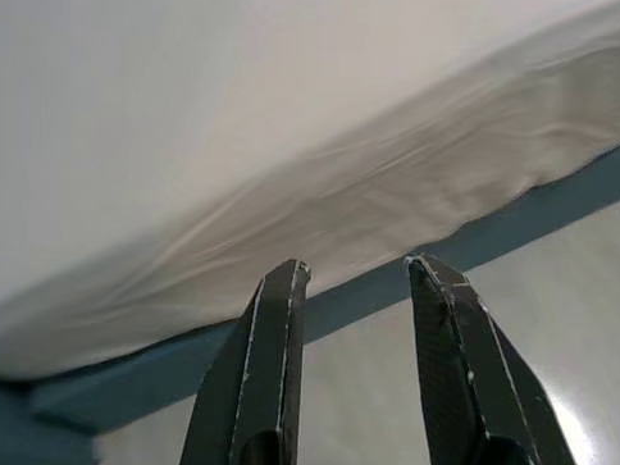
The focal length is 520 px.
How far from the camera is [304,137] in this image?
0.51 m

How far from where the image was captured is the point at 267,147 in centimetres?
51.3

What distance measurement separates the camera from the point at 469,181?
23.55 inches

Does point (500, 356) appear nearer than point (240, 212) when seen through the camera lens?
Yes

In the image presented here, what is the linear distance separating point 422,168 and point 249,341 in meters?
0.50

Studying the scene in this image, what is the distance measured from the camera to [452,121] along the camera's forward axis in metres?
0.52

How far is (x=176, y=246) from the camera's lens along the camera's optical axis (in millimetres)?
522

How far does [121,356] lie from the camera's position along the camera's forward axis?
66.0cm

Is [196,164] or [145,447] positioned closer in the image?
[196,164]

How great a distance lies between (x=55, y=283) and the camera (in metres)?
0.51

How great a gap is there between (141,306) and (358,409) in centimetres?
38.8

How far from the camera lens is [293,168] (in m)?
0.51

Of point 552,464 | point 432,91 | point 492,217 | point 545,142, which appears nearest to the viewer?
point 552,464

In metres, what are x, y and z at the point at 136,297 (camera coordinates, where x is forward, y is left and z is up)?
(0.556, 0.182, -0.068)

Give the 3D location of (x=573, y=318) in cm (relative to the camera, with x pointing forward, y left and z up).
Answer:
(82.5, -41.9, -13.6)

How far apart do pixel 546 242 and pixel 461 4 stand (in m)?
0.49

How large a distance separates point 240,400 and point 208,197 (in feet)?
1.47

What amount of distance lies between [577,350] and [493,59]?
1.708 feet

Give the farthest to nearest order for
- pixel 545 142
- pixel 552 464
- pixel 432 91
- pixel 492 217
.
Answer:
1. pixel 492 217
2. pixel 545 142
3. pixel 432 91
4. pixel 552 464

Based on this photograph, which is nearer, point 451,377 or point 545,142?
point 451,377

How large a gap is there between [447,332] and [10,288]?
0.53m

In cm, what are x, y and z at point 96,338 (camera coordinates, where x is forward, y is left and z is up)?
(59.1, 23.7, -11.8)

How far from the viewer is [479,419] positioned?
69 millimetres
